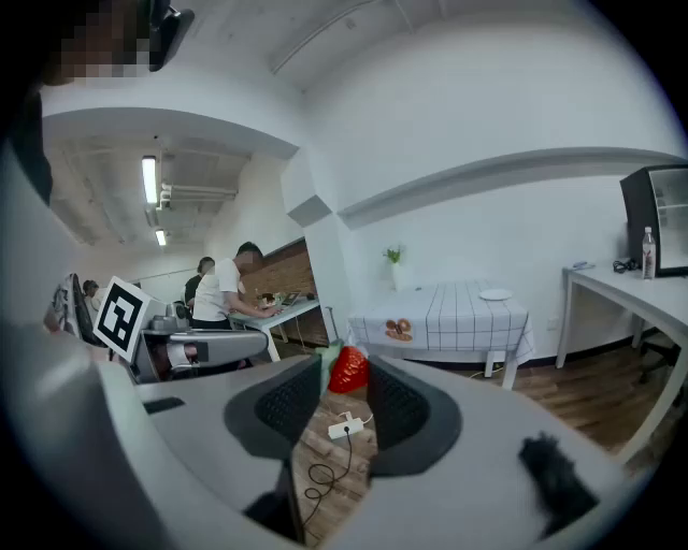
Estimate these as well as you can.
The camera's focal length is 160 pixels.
For this photo, is the checked-cloth table @ (446,313) or the strawberry @ (349,368) closer to the camera? The strawberry
Compute the norm of the vector from the checked-cloth table @ (446,313) to the plate @ (495,293). (in cm) Roughly 29.2 cm
How far apart, point to point, are pixel (444,365) and the strawberry @ (349,368) in cm? Roughly 148.8 cm
Find the depth of the plate @ (495,293). (in cm) Roughly 59.9 cm
Taking pixel (286,400) as the closer one, how much farther is pixel (310,341) in cm? Roughly 196.5 cm
Which of these two is further from the camera: pixel (264,263), pixel (444,365)? Pixel (264,263)
pixel (217,188) or pixel (455,175) nearer to camera Pixel (455,175)
How far from pixel (264,263) is pixel (223,321) in cm? Roughly 125.9 cm
